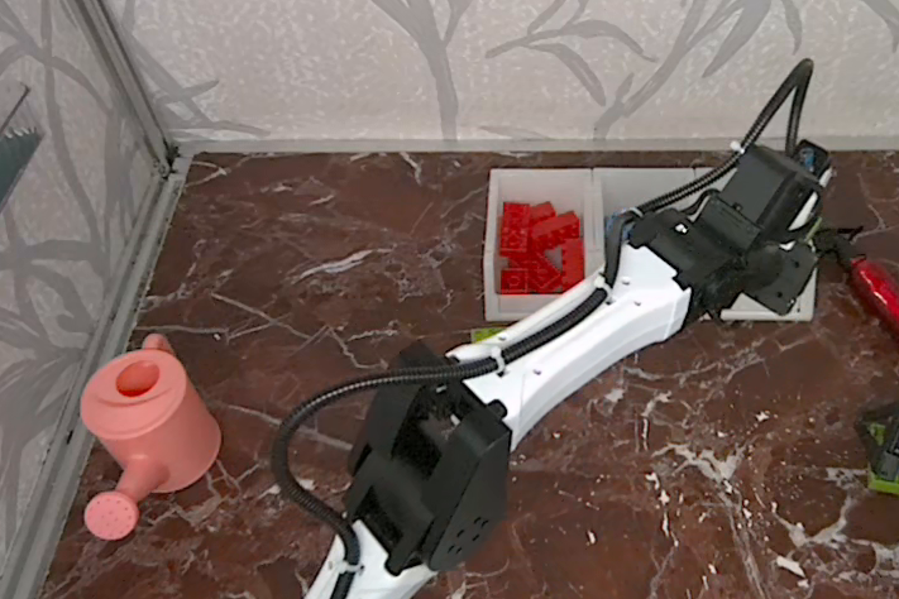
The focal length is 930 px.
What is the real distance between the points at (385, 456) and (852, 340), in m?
0.630
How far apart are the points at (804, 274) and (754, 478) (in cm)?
24.1
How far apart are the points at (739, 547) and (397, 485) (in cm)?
43.1
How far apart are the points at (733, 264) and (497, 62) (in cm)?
58.1
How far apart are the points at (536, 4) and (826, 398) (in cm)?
56.0
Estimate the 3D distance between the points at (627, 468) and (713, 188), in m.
0.347
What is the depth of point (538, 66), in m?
1.176
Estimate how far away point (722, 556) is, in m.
0.886
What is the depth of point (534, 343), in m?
0.601
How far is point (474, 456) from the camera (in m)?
0.544
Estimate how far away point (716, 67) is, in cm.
118.9
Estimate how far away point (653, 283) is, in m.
0.653
